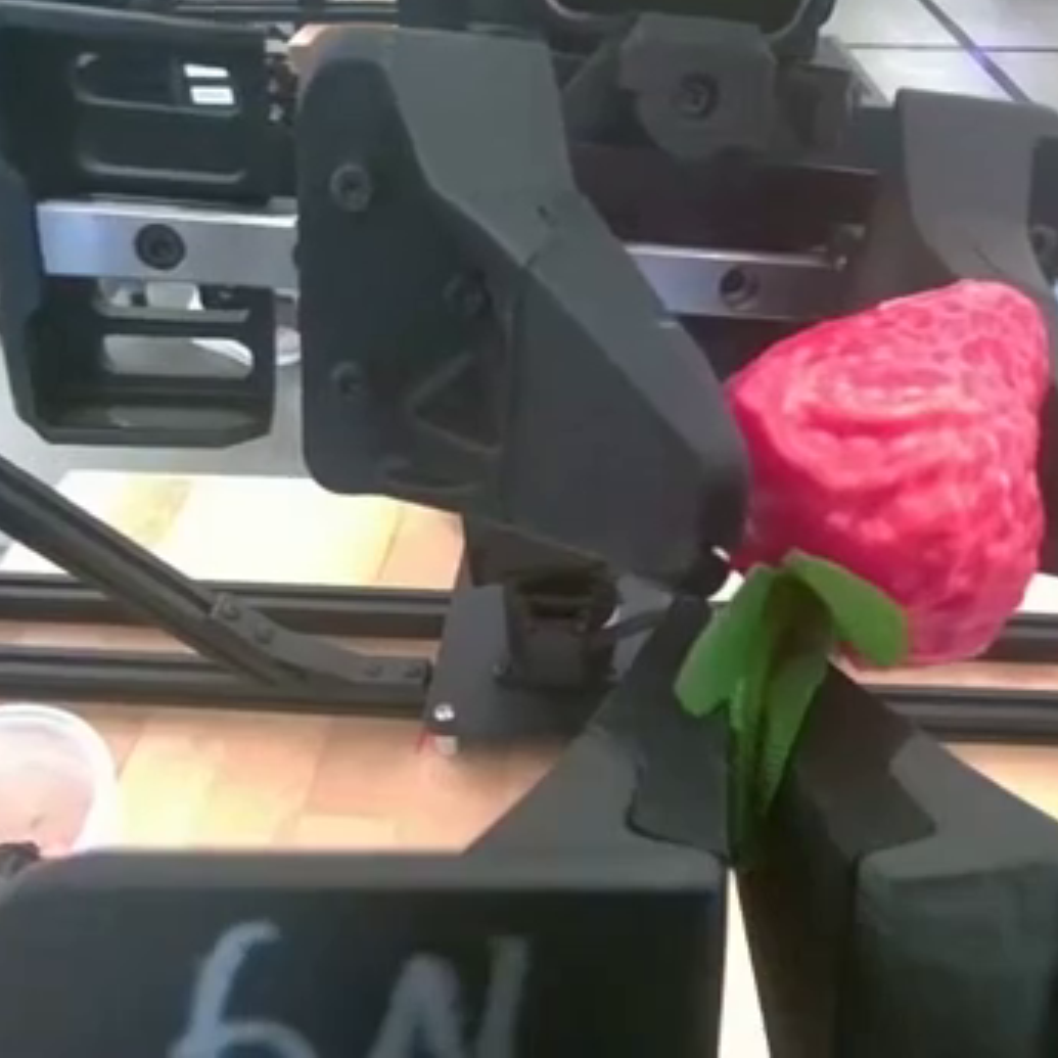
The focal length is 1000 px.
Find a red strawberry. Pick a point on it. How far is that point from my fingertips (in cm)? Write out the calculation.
Where the fingertips would meet: at (701, 672), depth ~ 10.9 cm
Red strawberry: at (890, 400), depth ~ 8.9 cm
Ahead = object depth - fingertip depth = 8.9 - 10.9 = -2.0 cm
Right of the fingertips ~ 1.5 cm
Down from the fingertips ~ -2.8 cm
Straight-line distance = sqrt(ahead**2 + right**2 + down**2) = sqrt((-2.0)**2 + 1.5**2 + (-2.8)**2) = 3.8 cm
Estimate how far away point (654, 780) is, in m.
0.07
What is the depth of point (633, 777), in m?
0.07
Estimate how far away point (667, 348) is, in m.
0.10
